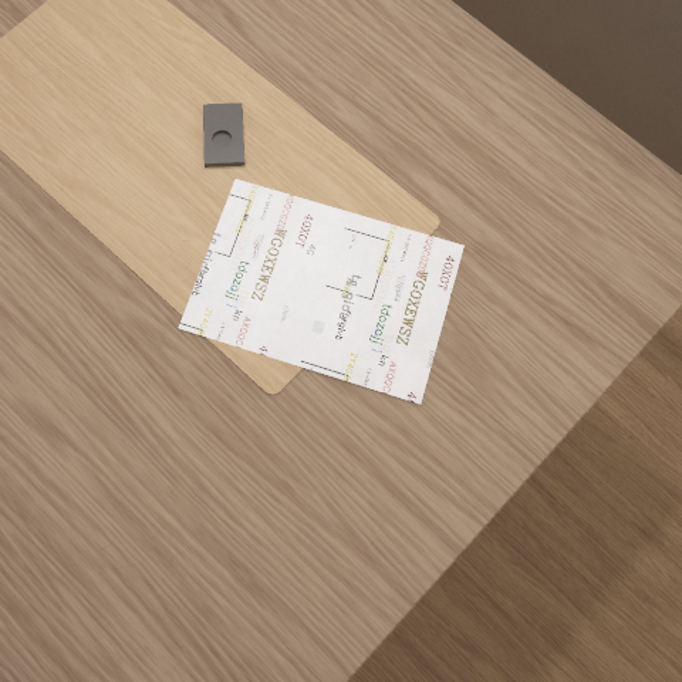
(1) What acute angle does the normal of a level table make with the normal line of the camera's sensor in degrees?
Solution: 19°.
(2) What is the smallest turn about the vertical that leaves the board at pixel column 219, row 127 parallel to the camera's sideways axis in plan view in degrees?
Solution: 86°.
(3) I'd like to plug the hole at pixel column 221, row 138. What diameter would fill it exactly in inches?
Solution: 1 inch.
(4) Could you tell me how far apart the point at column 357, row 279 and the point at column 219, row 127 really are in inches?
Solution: 11 inches.
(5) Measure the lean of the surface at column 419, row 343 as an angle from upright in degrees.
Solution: 90°.
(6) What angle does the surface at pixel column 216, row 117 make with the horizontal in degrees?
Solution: 0°.
